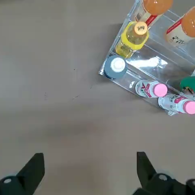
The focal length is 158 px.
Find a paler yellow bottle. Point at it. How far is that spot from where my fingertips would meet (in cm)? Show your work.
Where the fingertips would meet: at (91, 153), depth ≈ 15.6 cm
Paler yellow bottle: at (133, 37), depth ≈ 35.6 cm
Forward = object depth - fingertip depth = 35.6 - 15.6 = 20.0 cm
Right of the fingertips ≈ 8.3 cm
Down from the fingertips ≈ -19.2 cm
Distance = √(forward² + right² + down²) = √(20.0² + 8.3² + (-19.2)²) = 28.9 cm
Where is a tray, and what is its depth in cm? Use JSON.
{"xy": [152, 63], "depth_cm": 57.9}
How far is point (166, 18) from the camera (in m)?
0.45
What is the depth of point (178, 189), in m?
0.09
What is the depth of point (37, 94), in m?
0.65
